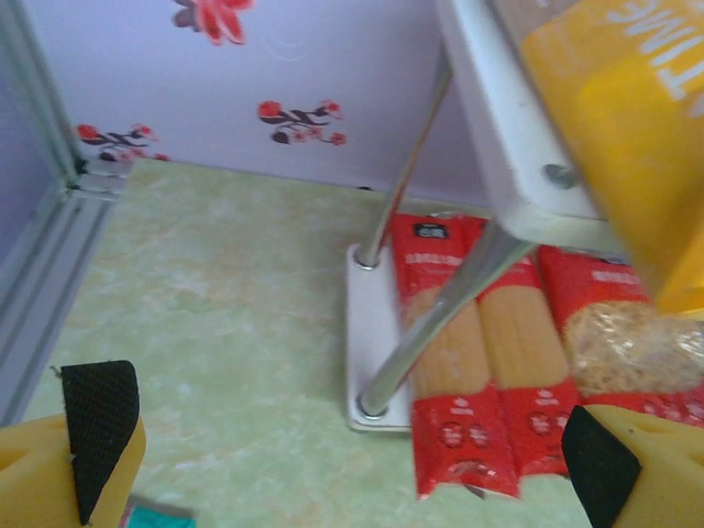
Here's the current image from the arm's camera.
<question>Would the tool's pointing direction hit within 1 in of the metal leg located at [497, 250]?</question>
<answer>no</answer>
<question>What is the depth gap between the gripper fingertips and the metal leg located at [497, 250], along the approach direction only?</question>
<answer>~4 in</answer>
